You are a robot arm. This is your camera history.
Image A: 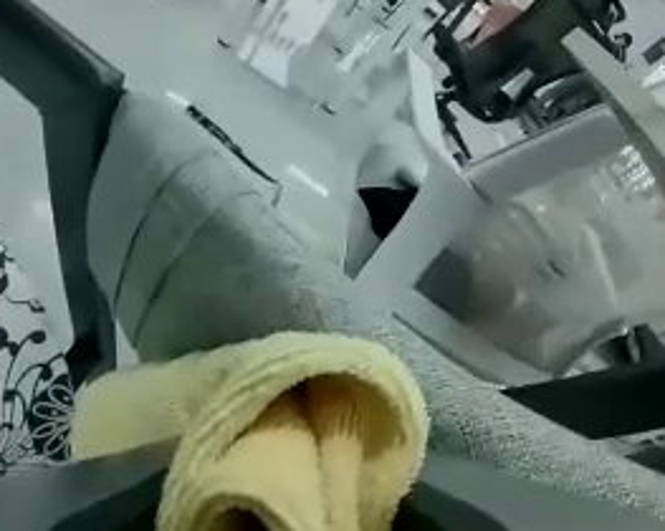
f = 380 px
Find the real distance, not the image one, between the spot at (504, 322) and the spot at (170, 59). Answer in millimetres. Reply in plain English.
The estimated distance from the spot at (170, 59) to the spot at (504, 322) is 1218 mm.
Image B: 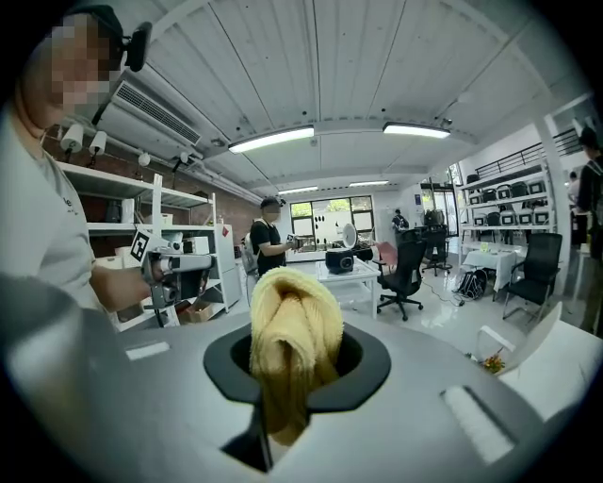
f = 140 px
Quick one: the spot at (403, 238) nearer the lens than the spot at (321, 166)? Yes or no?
yes
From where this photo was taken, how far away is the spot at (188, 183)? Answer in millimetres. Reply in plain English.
The depth of the spot at (188, 183) is 2194 mm.
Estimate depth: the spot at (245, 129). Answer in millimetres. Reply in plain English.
Measured from the camera, the spot at (245, 129) is 1826 mm away.
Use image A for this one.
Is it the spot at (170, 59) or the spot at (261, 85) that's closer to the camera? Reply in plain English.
In the depth comparison of the spot at (170, 59) and the spot at (261, 85), the closer one is the spot at (170, 59).
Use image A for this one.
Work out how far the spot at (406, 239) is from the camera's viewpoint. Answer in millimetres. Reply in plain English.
The spot at (406, 239) appears at a camera distance of 458 mm.
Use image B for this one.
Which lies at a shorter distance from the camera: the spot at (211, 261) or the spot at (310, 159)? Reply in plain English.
Between the spot at (211, 261) and the spot at (310, 159), the one more in the foreground is the spot at (211, 261).
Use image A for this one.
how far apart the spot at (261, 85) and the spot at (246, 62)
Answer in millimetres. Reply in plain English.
Taking depth into account, the spot at (261, 85) and the spot at (246, 62) are 133 mm apart.
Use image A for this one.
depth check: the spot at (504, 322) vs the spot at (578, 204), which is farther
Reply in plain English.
Seen from the camera, of the spot at (504, 322) and the spot at (578, 204) the further one is the spot at (504, 322).
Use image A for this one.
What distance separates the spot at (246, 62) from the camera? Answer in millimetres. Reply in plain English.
Seen from the camera, the spot at (246, 62) lies at a depth of 1345 mm.
